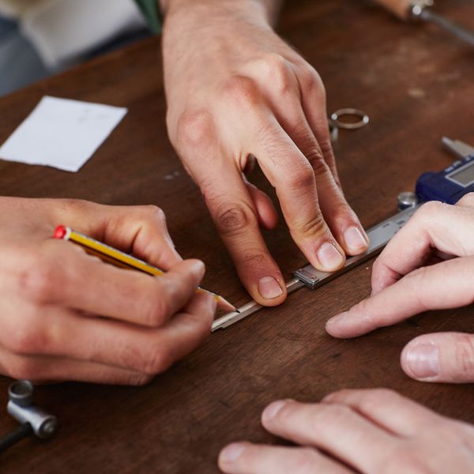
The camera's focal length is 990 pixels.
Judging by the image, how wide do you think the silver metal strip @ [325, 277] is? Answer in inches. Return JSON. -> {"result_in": 0.5}
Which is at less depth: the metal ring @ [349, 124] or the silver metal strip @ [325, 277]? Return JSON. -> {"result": "silver metal strip"}
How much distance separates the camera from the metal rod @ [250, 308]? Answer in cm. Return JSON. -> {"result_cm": 46.8}
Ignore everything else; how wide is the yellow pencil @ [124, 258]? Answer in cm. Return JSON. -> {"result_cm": 0.6}
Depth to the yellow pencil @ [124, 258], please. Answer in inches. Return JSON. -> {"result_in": 16.5}
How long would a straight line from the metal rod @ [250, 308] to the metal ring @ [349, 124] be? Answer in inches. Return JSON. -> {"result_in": 7.1}
